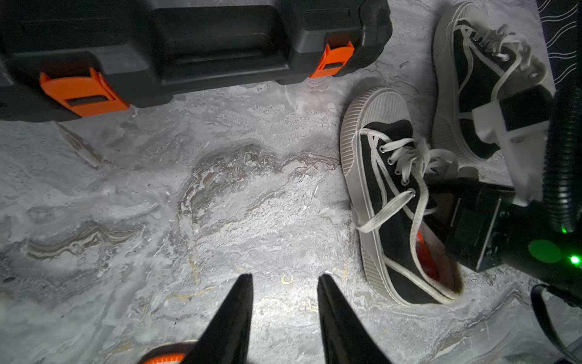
* **deeper of pixel 412,69 and pixel 148,225:** pixel 412,69
* **deeper of pixel 78,316 and pixel 524,50:** pixel 524,50
* **pixel 192,143 distance from viewpoint:** 21.7 centimetres
* **lens-to-pixel 61,200 distance:** 18.3 centimetres
* **measured distance pixel 148,225 to pixel 412,69:** 40.5 centimetres
